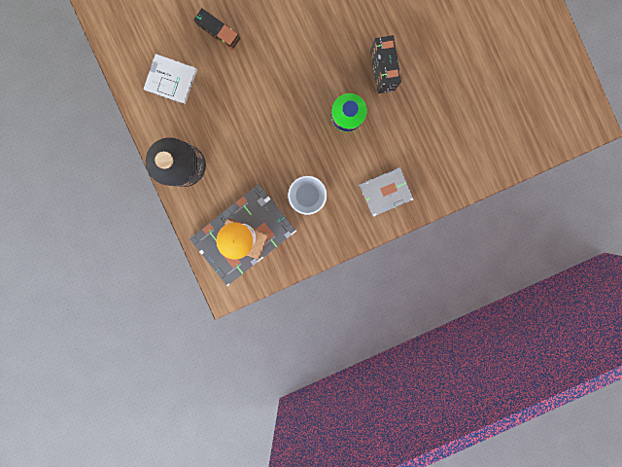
Input: What's the spatial distance between the book seen at (x=253, y=215) and the bottle seen at (x=175, y=162)?
(A) 30 centimetres (B) 14 centimetres (C) 21 centimetres (D) 10 centimetres
Output: (A)
Input: Which one is deeper in the image, the bottle seen at (x=175, y=162) or pixel (x=616, y=409)?
(A) the bottle seen at (x=175, y=162) (B) pixel (x=616, y=409)
Output: (B)
Input: Which is farther away in this picture, pixel (x=7, y=203) or pixel (x=448, y=113)?
(A) pixel (x=7, y=203) (B) pixel (x=448, y=113)
Output: (A)
